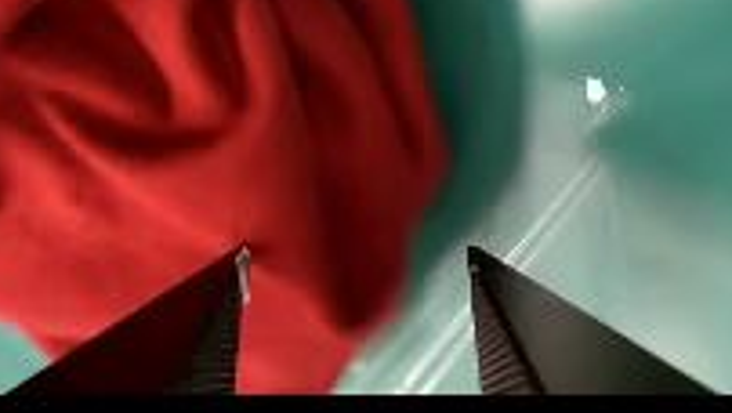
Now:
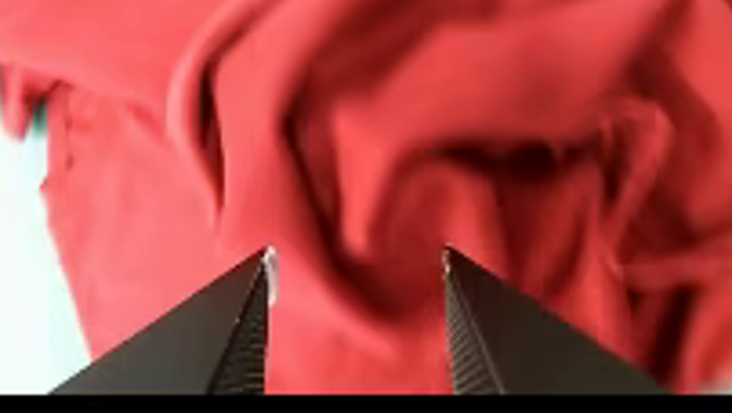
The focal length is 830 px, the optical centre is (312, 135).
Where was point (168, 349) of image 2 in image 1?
on the gripper
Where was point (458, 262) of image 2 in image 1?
on the gripper
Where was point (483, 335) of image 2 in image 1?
on the gripper
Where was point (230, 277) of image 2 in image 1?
on the gripper
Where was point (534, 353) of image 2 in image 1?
on the gripper
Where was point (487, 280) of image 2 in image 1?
on the gripper
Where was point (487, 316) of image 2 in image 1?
on the gripper
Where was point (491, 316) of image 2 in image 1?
on the gripper
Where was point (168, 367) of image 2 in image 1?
on the gripper
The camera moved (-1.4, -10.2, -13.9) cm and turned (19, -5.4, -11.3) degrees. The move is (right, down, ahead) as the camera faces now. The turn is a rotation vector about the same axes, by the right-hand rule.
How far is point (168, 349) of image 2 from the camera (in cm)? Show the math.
Same point in image 1: it moves with the camera, so can't triangulate
Estimated depth: about 14.2 cm
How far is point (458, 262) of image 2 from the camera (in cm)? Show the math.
Same point in image 1: it moves with the camera, so can't triangulate
Estimated depth: about 18.2 cm
